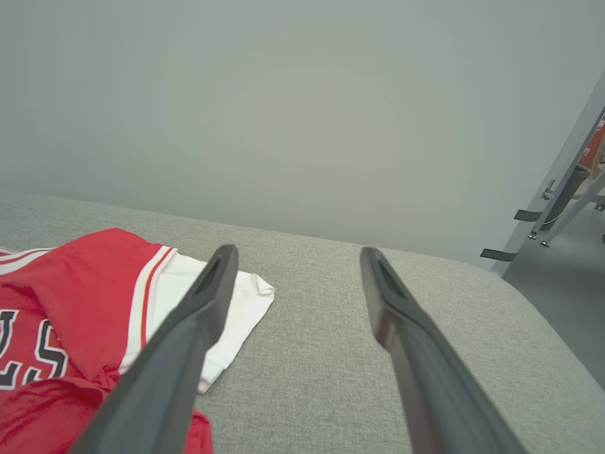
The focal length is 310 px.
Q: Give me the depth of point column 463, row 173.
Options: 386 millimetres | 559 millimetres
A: 559 millimetres
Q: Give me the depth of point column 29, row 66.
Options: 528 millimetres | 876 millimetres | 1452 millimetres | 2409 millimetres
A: 528 millimetres
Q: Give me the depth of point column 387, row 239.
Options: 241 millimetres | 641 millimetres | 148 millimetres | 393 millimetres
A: 641 millimetres
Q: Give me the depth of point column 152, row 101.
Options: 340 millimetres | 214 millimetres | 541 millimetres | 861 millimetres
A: 541 millimetres
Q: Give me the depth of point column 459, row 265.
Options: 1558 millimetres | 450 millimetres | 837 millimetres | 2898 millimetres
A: 450 millimetres
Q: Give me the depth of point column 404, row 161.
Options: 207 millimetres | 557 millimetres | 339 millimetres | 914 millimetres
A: 557 millimetres
